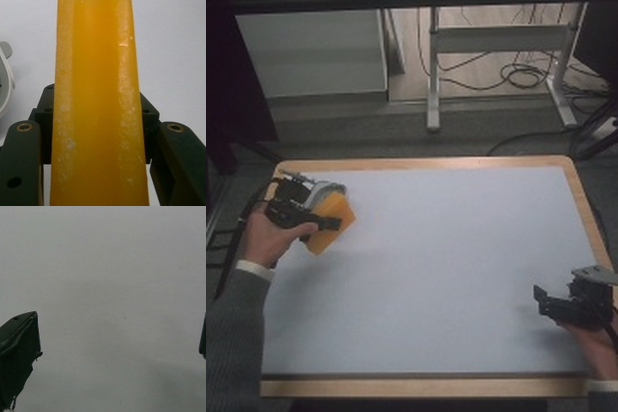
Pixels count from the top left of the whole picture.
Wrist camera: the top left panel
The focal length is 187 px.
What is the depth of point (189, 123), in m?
0.261
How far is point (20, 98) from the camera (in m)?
0.216
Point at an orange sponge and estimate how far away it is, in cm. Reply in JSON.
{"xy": [95, 103], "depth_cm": 7.3}
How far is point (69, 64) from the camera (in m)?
0.077
